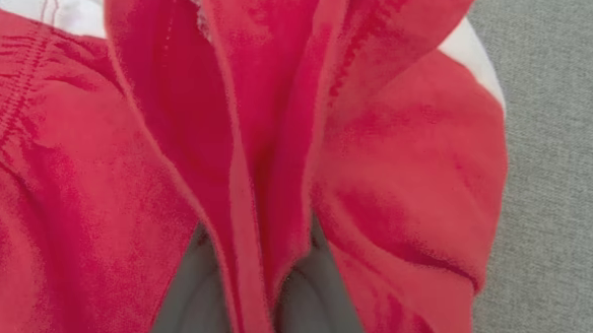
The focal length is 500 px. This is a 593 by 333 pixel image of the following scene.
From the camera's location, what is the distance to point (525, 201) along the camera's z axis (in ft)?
0.648

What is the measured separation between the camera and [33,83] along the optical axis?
163 millimetres

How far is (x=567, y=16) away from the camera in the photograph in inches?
8.87

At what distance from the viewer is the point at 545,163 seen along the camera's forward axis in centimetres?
20.2

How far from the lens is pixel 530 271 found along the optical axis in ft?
0.625

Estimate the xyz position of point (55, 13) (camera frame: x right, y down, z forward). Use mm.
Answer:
(-84, -53, 169)

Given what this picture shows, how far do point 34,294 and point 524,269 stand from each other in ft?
0.553

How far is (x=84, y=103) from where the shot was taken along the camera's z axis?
0.161 metres

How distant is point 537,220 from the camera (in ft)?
0.642

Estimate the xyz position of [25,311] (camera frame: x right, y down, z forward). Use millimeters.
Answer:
(-77, 41, 139)

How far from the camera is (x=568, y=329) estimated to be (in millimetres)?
186

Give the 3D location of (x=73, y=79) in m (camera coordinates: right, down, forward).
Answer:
(-0.075, -0.029, 0.164)

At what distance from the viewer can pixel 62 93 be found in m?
0.162
